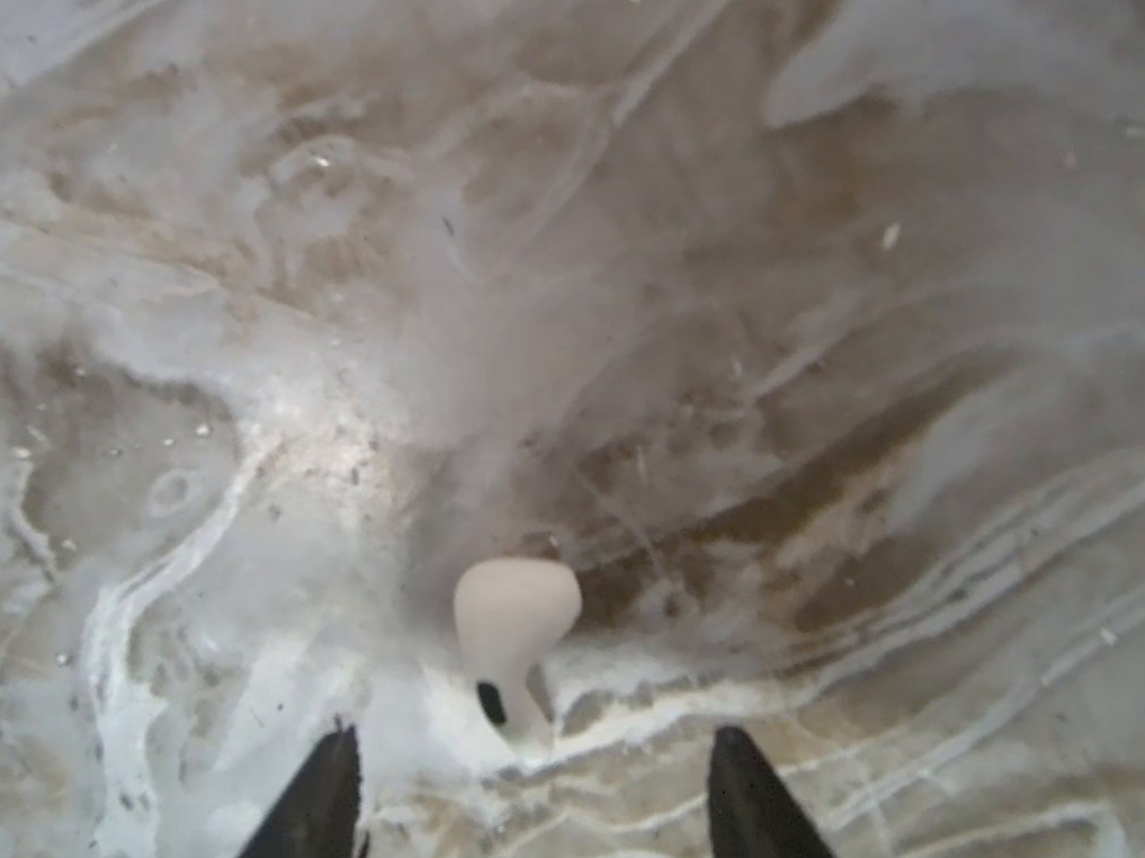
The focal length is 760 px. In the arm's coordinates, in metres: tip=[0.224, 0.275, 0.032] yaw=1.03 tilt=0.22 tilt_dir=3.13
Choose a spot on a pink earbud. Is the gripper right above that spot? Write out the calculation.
Pink earbud: pixel (516, 608)
Where the gripper would land: (538, 680)
Gap right in the picture ≈ -0.003 m
Gap up in the picture ≈ 0.013 m
Picture right, in the arm's axes = (cos(yaw), sin(yaw)) = (cos(1.03), sin(1.03)) = (0.515, 0.857)
Picture up, in the arm's axes = (-sin(yaw), cos(yaw)) = (-0.857, 0.515)
Move = gap right · picture right + gap up · picture up = -0.003 · (0.515, 0.857) + 0.013 · (-0.857, 0.515) = (-0.013, 0.004) m
Target = tip + move = (0.224, 0.275) + (-0.013, 0.004) = (0.211, 0.279) m
Distance to move = √((-0.013)² + 0.004²) = 0.014 m
Lined up (within 0.02 m)? 0.014 < 0.02, so yes
